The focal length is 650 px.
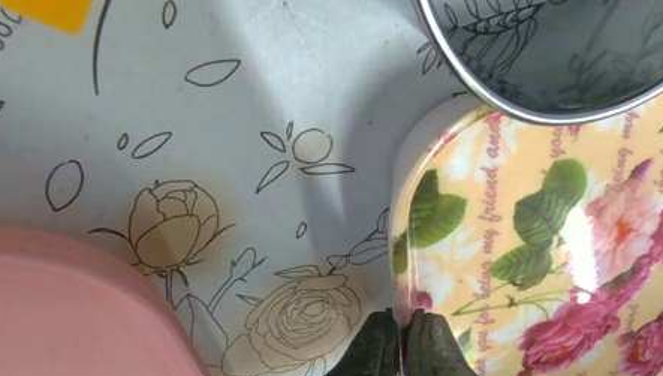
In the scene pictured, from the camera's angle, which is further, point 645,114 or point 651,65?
point 645,114

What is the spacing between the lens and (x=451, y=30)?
0.12 meters

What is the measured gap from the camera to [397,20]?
0.12 metres

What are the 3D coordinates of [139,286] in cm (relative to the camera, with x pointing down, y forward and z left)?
(1.7, 11.3, 3.2)

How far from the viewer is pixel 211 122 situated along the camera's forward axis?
0.12 meters

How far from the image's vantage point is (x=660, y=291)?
0.18 m

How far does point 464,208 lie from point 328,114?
40 millimetres

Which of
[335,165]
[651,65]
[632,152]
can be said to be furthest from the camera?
[632,152]

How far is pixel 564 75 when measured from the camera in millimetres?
117

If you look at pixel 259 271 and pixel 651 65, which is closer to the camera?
pixel 651 65

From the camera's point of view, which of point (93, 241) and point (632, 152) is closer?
point (93, 241)

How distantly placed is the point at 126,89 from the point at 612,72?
8.1cm

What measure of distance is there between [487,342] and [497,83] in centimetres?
7.7

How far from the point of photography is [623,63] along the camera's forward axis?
0.361 feet

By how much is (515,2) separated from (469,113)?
23 mm

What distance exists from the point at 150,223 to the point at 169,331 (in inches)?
0.78

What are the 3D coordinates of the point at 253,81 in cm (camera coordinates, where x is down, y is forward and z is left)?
(-1.8, 11.4, 1.3)

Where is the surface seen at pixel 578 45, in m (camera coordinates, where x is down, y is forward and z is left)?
(-0.028, 0.124, -0.049)

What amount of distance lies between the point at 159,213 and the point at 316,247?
0.108 feet

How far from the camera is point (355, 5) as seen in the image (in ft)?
0.37

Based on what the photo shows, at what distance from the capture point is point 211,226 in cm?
12.6

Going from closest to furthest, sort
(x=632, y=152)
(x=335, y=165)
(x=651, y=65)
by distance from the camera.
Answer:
1. (x=651, y=65)
2. (x=335, y=165)
3. (x=632, y=152)

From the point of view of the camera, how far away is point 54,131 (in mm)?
108
